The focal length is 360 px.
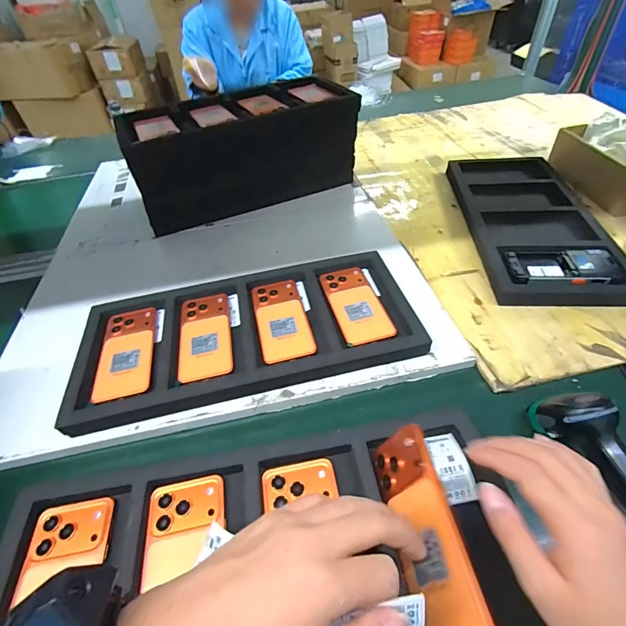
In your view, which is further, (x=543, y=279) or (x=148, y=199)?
(x=148, y=199)

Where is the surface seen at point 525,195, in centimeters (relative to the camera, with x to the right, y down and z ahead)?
(43.9, -24.2, 73.6)

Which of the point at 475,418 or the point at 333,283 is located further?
the point at 333,283

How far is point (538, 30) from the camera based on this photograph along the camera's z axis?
1.54 meters

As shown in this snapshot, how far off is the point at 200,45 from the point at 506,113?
1.08m

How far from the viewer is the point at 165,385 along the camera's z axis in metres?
0.46

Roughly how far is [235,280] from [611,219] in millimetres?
749

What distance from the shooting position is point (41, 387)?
0.53 m

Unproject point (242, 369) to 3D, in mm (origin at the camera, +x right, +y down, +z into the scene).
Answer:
(-95, 75, 476)

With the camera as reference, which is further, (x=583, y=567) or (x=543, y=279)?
(x=543, y=279)

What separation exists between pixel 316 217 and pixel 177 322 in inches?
14.50

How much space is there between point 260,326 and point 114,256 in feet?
1.33

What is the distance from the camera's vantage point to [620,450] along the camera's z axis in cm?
36.5

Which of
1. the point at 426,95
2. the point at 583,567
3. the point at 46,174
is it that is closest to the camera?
the point at 583,567

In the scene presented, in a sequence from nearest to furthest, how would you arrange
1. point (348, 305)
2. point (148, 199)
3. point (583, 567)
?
point (583, 567)
point (348, 305)
point (148, 199)

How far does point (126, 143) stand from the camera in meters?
0.62

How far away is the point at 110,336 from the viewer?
1.780ft

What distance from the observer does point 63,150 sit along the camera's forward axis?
49.71 inches

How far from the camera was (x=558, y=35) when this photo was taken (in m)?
1.73

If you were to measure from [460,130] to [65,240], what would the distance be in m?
1.11

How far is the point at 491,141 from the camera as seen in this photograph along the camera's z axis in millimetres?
1024

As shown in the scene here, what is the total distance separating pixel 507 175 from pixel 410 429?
692 mm

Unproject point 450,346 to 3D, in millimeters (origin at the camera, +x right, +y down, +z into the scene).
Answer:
(195, 47, 505)
